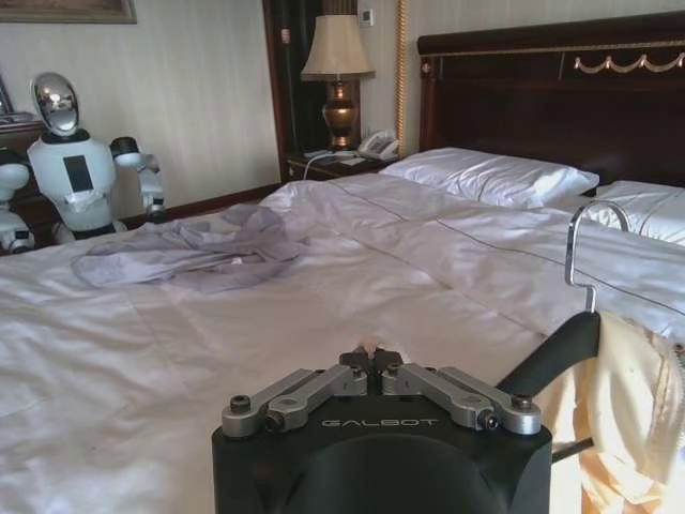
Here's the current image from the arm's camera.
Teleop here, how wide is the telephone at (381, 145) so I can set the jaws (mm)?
209 mm.
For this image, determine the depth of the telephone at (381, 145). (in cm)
235.2 cm.
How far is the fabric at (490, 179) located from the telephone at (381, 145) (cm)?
85.8 cm.
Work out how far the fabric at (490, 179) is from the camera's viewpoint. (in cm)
164.9 cm.
